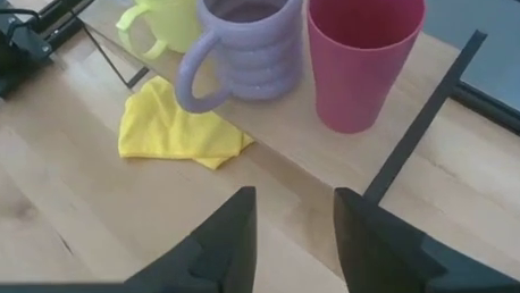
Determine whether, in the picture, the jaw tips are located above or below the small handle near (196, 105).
below

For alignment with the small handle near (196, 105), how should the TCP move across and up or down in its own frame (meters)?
left: 0.075 m / down: 0.025 m

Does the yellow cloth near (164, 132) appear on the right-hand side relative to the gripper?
no

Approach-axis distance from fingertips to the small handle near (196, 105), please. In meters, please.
0.218 m

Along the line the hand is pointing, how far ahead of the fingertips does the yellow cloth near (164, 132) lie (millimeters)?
396 mm

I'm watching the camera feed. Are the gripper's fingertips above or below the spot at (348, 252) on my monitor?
above

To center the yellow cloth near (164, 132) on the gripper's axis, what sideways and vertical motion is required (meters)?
left: 0.160 m / down: 0.109 m

